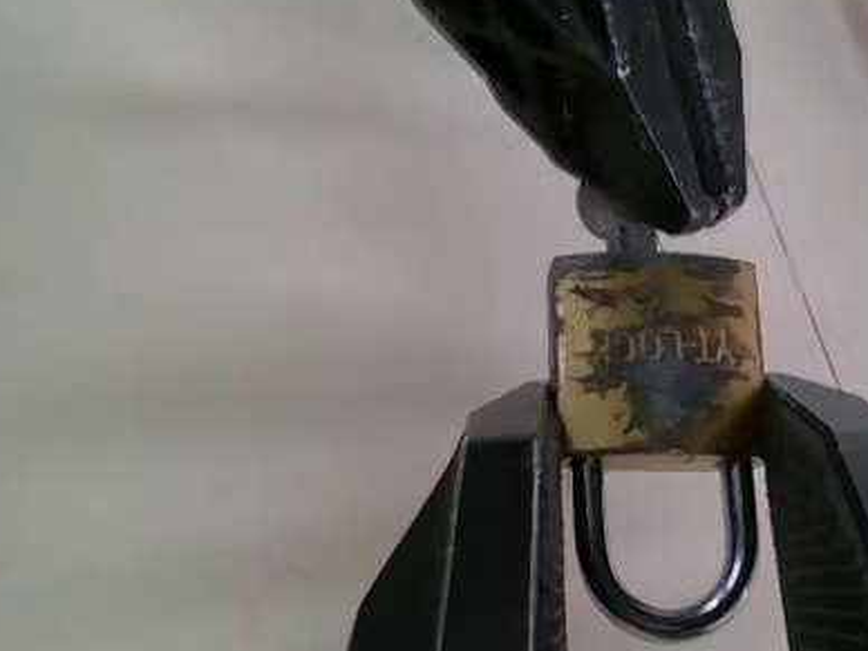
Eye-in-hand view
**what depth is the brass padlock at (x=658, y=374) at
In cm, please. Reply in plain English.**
About 9.9 centimetres.

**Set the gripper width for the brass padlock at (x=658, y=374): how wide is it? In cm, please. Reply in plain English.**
About 2.3 centimetres across.

